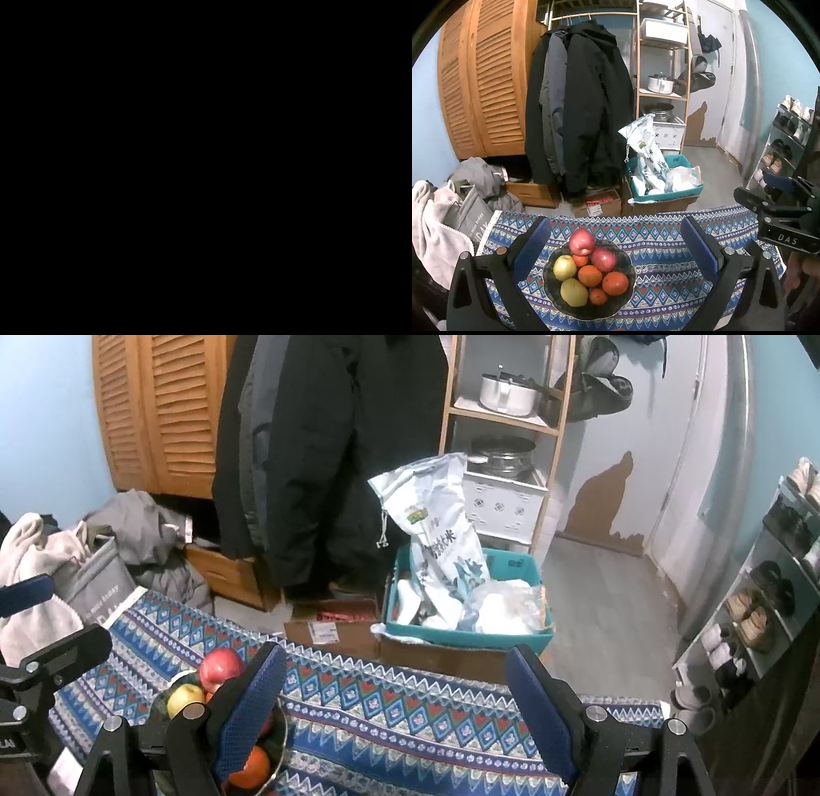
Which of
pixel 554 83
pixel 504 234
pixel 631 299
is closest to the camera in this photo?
pixel 631 299

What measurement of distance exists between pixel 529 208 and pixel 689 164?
1071 mm

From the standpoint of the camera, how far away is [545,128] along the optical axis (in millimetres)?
563

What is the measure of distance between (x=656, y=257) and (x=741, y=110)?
1.872m

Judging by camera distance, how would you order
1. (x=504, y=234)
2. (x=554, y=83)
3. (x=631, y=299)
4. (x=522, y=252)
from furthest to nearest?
(x=554, y=83) > (x=504, y=234) > (x=631, y=299) > (x=522, y=252)

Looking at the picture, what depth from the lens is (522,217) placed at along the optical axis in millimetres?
470

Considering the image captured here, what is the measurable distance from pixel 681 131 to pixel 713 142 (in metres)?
1.339

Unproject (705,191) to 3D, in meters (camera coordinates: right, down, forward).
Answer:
(0.764, 0.160, 1.150)

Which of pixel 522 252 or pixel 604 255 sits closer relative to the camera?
pixel 522 252

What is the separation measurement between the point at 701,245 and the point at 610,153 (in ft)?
2.152

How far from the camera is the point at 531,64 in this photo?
1.574ft

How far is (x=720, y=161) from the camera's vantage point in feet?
4.984

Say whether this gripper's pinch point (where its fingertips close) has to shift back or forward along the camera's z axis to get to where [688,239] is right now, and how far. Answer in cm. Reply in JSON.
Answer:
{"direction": "back", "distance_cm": 3.7}

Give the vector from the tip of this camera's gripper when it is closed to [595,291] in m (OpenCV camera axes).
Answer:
(-0.045, 0.257, 0.167)

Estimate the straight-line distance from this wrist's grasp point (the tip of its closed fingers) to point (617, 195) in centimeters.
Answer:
77.2

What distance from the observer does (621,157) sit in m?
0.703

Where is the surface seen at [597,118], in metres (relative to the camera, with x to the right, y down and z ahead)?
(-0.068, -0.208, 0.577)

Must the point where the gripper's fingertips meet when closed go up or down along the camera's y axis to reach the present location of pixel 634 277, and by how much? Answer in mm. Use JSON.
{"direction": "down", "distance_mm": 222}

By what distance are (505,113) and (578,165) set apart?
46.1 cm

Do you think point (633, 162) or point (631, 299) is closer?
point (631, 299)

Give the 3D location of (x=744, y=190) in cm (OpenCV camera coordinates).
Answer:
(13.9, 2.0, 12.5)

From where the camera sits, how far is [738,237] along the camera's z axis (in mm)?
424

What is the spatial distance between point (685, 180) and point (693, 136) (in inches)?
50.99

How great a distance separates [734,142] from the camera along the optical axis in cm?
149.4

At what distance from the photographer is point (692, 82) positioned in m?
0.729

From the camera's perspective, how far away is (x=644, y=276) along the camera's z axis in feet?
1.127
